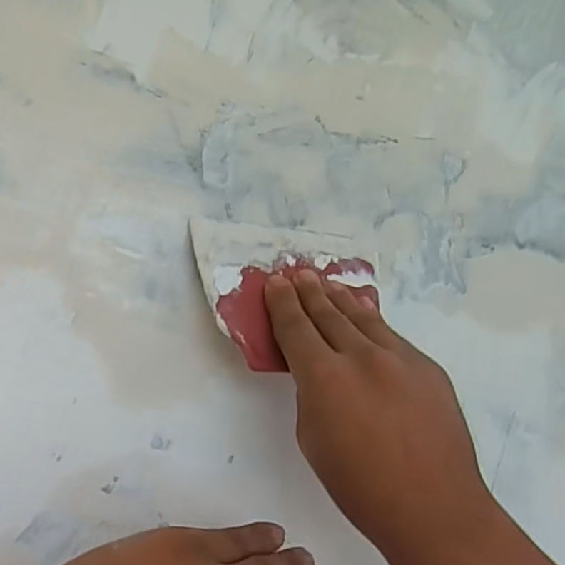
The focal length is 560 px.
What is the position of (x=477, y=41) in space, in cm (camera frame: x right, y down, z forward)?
(15.2, -18.8, 43.5)

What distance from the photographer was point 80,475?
30.5 cm

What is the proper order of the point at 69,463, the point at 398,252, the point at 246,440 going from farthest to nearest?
the point at 398,252, the point at 246,440, the point at 69,463

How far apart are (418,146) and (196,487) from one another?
0.276 m

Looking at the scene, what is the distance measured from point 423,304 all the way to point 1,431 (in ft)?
0.897

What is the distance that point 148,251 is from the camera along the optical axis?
0.331 m

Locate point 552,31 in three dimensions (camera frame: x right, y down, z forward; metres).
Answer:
(0.223, -0.208, 0.462)

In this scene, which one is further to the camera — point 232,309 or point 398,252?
point 398,252

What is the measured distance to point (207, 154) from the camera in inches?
13.88

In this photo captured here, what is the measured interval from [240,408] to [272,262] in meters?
0.091

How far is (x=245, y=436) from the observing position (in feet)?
1.108

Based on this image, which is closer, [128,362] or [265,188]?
[128,362]

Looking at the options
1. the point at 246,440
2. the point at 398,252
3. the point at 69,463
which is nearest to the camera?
the point at 69,463

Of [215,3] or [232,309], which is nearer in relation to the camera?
[232,309]

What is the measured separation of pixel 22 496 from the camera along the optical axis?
11.51 inches

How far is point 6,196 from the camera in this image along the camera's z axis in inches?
12.19

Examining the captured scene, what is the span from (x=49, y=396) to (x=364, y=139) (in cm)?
26.1

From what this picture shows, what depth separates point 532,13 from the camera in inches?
17.93

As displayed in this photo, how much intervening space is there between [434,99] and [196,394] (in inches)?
10.77

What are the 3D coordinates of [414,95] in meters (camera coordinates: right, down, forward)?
(0.097, -0.137, 0.410)

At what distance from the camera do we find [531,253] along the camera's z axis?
16.85 inches

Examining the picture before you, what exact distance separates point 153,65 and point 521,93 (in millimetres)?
290

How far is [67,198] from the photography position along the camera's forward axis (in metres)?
0.319
